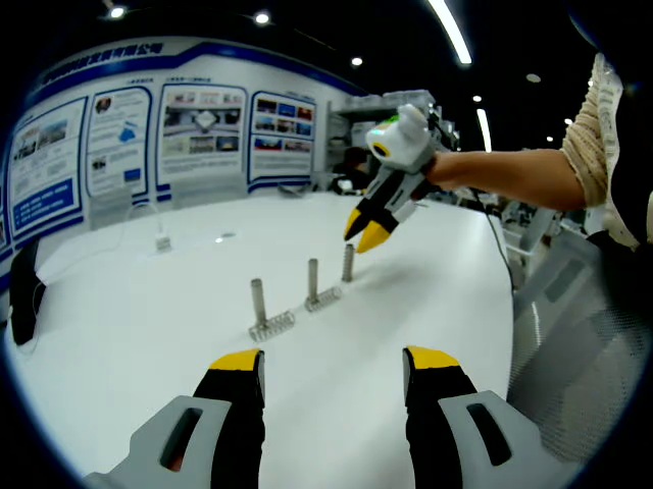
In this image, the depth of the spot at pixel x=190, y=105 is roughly 1369 mm.
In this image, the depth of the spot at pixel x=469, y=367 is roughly 161 mm.
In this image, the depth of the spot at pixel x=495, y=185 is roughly 230 mm.
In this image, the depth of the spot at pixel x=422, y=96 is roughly 1731 mm.
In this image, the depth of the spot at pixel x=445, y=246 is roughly 515 mm.
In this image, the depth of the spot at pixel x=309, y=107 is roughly 2336 mm.
